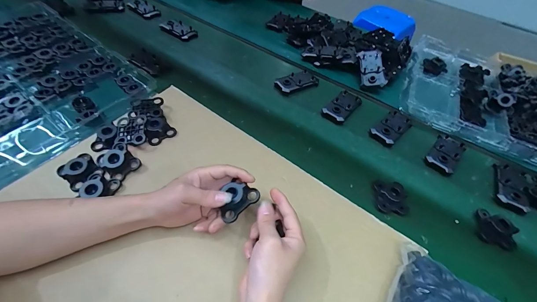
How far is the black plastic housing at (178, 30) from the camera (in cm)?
72.6
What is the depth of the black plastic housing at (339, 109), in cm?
58.2
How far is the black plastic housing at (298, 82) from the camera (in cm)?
62.2
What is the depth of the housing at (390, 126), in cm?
55.5
